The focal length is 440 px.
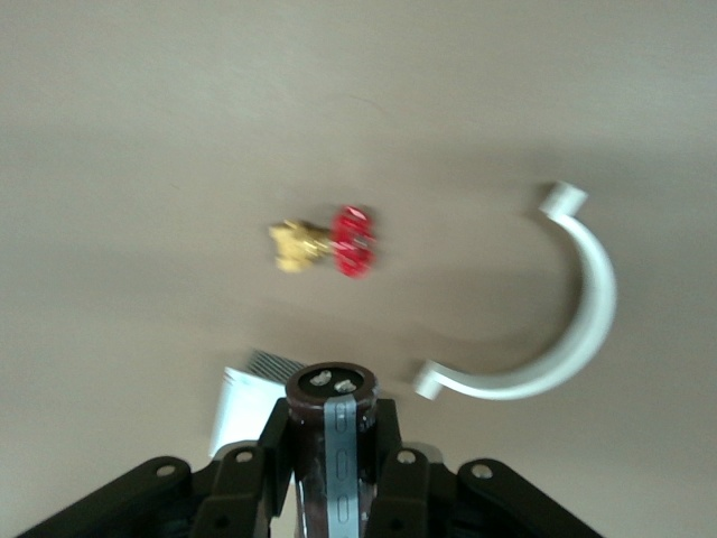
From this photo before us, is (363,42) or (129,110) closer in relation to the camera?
(363,42)

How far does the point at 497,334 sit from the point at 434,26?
238 mm

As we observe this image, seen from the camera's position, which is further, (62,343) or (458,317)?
(62,343)

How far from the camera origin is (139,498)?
9.9cm

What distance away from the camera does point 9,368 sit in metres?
0.41

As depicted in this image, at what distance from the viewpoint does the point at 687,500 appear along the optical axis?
1.317 feet

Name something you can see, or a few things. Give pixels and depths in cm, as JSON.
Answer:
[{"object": "capacitor", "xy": [331, 443], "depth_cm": 13.0}]

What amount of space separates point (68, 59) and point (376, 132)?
0.23m

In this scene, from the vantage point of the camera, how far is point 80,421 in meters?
0.43

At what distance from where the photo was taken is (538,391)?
37.6 centimetres

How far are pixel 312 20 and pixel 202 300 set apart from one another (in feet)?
0.77

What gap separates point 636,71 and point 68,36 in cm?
40.0

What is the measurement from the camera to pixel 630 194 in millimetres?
317

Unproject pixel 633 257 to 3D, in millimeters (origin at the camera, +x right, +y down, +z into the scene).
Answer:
(209, -13, 332)

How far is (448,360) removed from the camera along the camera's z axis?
373 millimetres

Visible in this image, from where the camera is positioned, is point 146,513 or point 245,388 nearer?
point 146,513

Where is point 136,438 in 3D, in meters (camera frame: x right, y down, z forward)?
(-0.224, 0.164, 0.428)

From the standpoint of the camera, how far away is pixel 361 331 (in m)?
0.37
